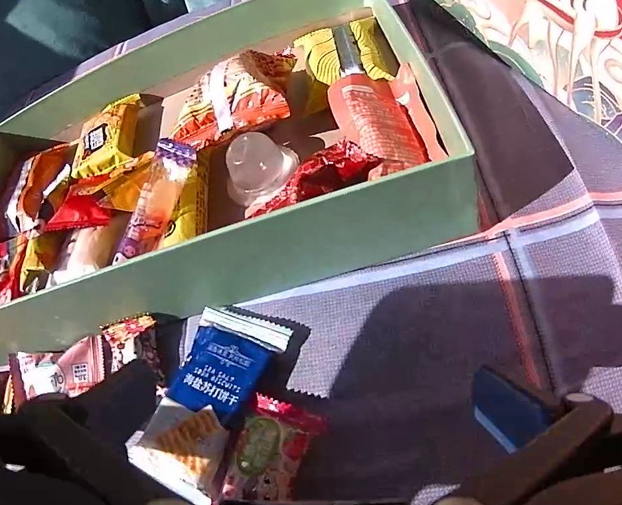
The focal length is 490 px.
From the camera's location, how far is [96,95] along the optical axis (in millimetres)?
397

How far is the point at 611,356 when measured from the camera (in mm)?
185

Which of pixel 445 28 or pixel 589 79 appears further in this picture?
pixel 445 28

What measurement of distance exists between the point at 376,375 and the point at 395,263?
0.059 m

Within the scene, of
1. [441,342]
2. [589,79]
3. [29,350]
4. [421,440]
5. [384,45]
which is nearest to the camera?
[421,440]

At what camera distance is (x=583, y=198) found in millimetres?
230

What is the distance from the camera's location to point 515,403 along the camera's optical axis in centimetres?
10.0

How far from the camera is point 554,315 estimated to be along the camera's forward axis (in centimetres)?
20.4

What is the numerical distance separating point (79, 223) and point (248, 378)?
173 millimetres

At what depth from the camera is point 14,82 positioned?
0.564m

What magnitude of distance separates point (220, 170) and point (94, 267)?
10.4 centimetres

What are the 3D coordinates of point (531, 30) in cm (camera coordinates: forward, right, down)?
(26.1, 13.6, -13.7)

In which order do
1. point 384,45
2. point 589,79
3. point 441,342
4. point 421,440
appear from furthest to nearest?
1. point 384,45
2. point 589,79
3. point 441,342
4. point 421,440

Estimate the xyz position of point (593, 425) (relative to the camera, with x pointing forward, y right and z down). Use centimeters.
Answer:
(7.3, 5.0, 3.1)

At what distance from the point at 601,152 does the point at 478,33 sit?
132mm

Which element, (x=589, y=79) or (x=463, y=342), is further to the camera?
(x=589, y=79)

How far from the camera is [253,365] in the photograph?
0.737 feet

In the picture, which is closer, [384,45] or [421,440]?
[421,440]

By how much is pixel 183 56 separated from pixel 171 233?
0.190m

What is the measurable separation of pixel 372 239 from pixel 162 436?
13.8 centimetres

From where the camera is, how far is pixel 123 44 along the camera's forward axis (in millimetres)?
518

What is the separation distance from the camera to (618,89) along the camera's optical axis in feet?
0.723

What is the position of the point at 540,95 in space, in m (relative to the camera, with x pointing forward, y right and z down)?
(0.279, 0.146, -0.099)
